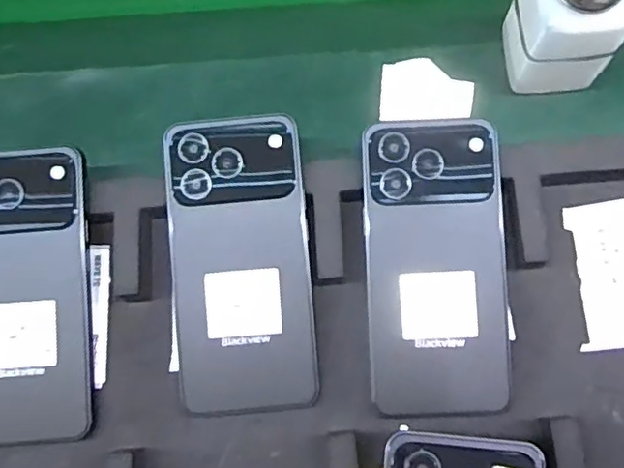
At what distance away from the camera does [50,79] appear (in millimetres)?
400

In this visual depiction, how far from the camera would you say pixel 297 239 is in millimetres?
329

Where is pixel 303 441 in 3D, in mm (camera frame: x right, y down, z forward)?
(-5, 112, 323)

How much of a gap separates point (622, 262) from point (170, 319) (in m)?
0.261

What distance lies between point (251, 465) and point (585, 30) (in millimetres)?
295

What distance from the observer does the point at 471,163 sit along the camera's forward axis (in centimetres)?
32.5

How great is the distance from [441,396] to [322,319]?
3.03 inches

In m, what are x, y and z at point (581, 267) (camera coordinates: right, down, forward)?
(0.156, 0.019, 0.336)

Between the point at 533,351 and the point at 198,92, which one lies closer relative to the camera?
the point at 533,351

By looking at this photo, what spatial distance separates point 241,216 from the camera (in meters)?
0.333

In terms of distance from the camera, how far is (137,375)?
1.144 ft

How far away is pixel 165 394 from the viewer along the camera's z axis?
0.342 m

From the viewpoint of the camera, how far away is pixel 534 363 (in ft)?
1.075

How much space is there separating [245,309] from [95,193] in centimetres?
11.2

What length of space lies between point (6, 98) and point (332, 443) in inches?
12.08

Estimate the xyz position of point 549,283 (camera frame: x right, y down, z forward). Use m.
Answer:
(0.138, 0.029, 0.337)

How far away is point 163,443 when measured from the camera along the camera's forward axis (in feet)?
1.105

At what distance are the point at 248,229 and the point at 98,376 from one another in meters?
0.121

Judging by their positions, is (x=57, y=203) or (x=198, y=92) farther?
(x=198, y=92)

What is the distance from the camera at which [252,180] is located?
0.335 m
